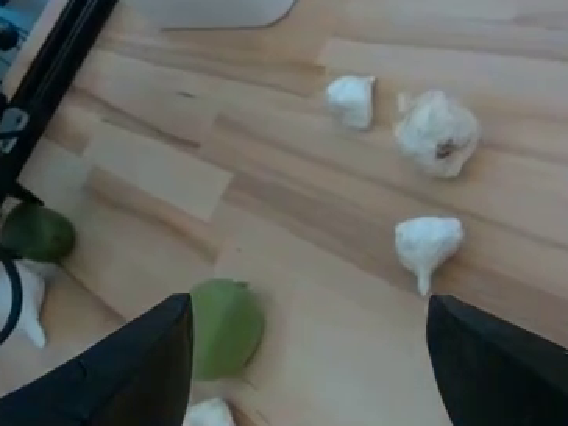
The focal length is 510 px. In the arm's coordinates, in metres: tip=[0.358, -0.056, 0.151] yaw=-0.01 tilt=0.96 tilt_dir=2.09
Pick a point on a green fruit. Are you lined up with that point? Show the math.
Green fruit: pixel (223, 326)
Going straight down, the gripper lands at: (500, 388)
Offset right in the image ≈ -0.133 m
Offset up in the image ≈ 0.040 m
Image right, in the arm's axes = (cos(yaw), sin(yaw)) = (cos(-0.01), sin(-0.01)) = (1.000, -0.010)
Image up, in the arm's axes = (-sin(yaw), cos(yaw)) = (0.010, 1.000)
Move = offset right · image right + offset up · image up = -0.133 · (1.000, -0.010) + 0.040 · (0.010, 1.000) = (-0.133, 0.041) m
Goal = tip + move = (0.358, -0.056) + (-0.133, 0.041) = (0.225, -0.015) m
Distance to move = √((-0.133)² + 0.041²) = 0.139 m
Lined up (within 0.02 m)? 0.139 ≥ 0.02, so no
